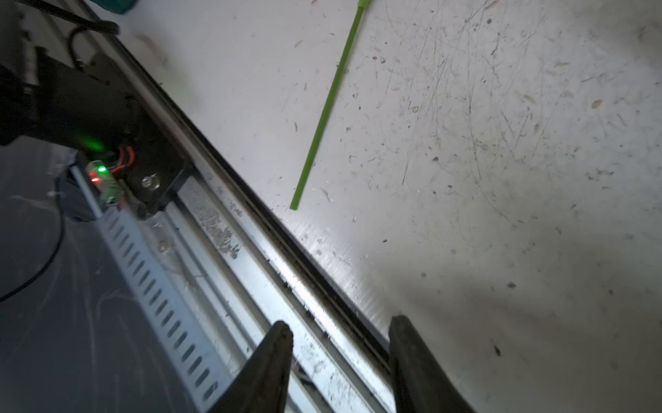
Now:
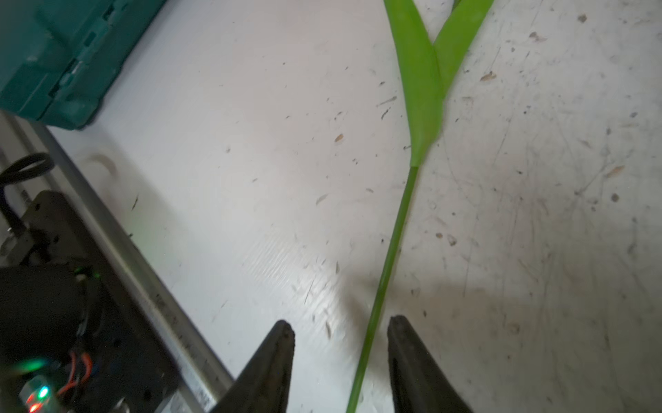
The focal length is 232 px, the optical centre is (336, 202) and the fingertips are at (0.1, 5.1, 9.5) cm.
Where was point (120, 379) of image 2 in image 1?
[153, 163]
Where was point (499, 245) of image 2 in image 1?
[413, 59]
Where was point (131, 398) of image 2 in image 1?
[161, 172]
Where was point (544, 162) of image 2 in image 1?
[448, 3]
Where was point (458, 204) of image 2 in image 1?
[389, 36]
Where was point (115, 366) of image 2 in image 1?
[150, 155]
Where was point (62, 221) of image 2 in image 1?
[114, 72]
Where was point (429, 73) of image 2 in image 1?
out of view
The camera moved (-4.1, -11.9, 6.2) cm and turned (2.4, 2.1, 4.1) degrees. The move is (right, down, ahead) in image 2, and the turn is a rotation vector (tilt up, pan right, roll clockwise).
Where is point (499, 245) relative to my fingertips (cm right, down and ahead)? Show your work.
Match in image 1: (413, 59)
Lens distortion: small, but non-square pixels can throw off triangulation
Depth by eye ≈ 12.1 cm
Right of the camera = (x − centre x) × depth / focal length = (499 − 336) × 12.1 / 232 = 8.5 cm
Down from the camera = (y − centre y) × depth / focal length = (245 − 202) × 12.1 / 232 = 2.2 cm
Offset = (right, down, depth) − fingertips = (8.5, 2.2, 12.1) − (0.1, 5.1, 9.5) = (8.4, -2.9, 2.6) cm
If I closed now, would that point be between the fingertips? no
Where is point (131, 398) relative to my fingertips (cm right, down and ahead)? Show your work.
Match in image 1: (161, 172)
Lens distortion: small, but non-square pixels can throw off triangulation
Depth by eye ≈ 14.6 cm
Right of the camera ≈ -12.9 cm
Down from the camera ≈ 11.6 cm
Offset = (right, down, depth) − fingertips = (-12.9, 11.6, 14.6) − (0.1, 5.1, 9.5) = (-13.0, 6.5, 5.1) cm
If I closed now, would that point be between the fingertips? no
